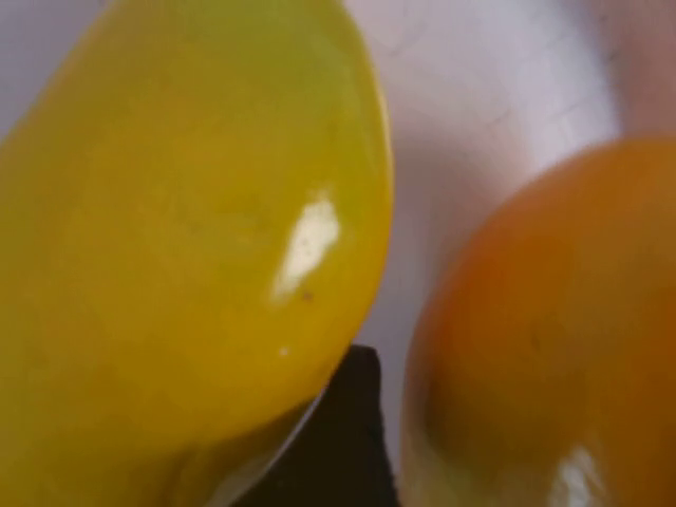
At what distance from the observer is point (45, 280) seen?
7.8cm

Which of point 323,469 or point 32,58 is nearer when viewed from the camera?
point 323,469

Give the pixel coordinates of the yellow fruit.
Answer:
(181,243)

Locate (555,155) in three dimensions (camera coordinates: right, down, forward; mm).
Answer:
(48, -23, 140)

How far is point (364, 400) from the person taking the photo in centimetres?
8.9

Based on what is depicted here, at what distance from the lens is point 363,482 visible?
69mm

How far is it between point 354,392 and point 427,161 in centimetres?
6.4

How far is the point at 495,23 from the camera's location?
0.129 m

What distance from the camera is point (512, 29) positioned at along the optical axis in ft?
0.426

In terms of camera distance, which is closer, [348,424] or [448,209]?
[348,424]

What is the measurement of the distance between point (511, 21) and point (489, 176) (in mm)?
32

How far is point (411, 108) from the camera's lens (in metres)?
0.134

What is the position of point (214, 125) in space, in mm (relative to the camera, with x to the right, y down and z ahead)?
(-15, -17, 81)

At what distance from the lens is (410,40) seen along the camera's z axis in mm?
129

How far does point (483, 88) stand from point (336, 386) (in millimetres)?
75

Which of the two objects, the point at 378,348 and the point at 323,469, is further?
the point at 378,348

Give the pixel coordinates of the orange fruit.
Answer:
(560, 337)

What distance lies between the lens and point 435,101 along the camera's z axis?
13.5cm
